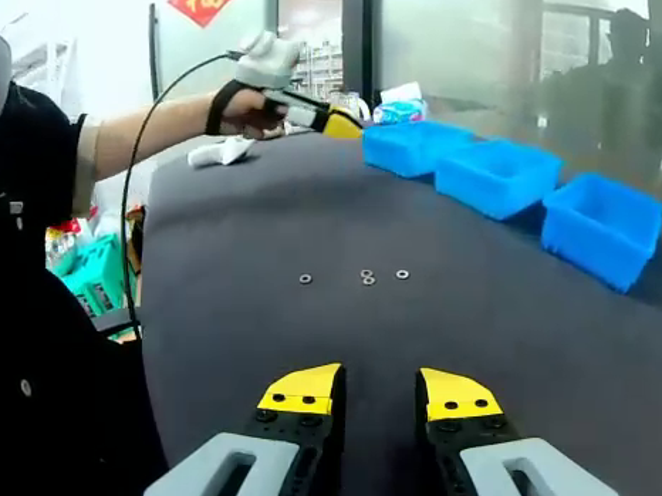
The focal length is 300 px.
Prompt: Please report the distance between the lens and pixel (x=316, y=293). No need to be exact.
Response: 229 millimeters

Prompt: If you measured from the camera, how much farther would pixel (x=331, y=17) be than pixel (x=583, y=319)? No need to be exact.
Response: 1300 millimeters

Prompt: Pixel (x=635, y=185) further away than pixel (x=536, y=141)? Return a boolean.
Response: false

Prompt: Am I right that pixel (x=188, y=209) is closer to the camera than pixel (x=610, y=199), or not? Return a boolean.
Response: false

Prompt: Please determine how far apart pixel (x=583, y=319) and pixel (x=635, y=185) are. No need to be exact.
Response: 419 millimeters

